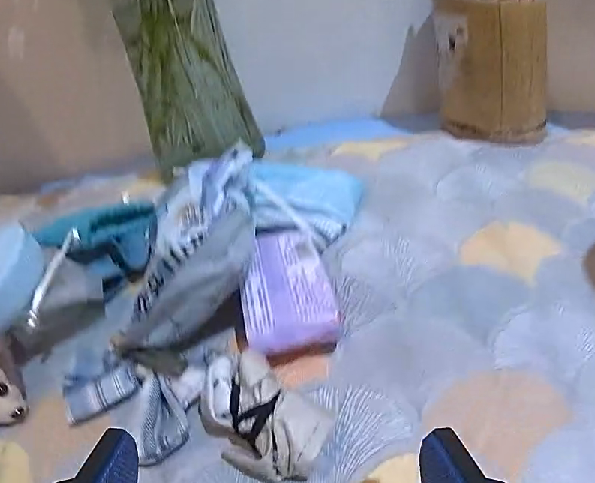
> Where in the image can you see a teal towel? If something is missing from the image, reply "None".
<105, 236>
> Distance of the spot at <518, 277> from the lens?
0.212 metres
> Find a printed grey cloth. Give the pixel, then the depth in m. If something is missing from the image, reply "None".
<188, 271>, 0.177 metres
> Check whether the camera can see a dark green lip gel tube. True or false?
false
